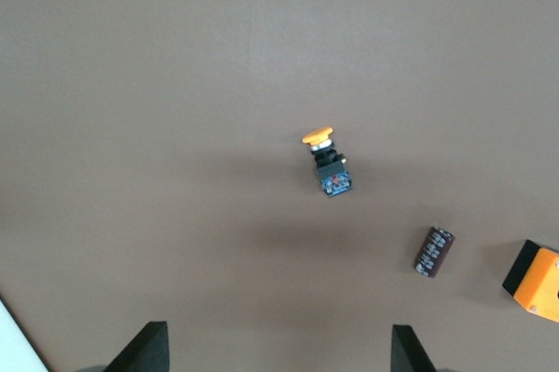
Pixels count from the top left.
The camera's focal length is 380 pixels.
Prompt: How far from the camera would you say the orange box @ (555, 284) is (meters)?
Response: 0.462 m

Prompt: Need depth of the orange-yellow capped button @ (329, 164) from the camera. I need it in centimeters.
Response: 46.1 cm

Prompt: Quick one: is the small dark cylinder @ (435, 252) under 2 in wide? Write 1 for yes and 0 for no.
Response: 1

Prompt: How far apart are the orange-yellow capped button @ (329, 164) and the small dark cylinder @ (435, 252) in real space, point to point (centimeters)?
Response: 18.0 cm

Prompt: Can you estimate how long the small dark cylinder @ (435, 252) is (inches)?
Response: 2.5 in

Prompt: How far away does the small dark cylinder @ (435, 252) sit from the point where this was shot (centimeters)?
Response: 49.0 cm

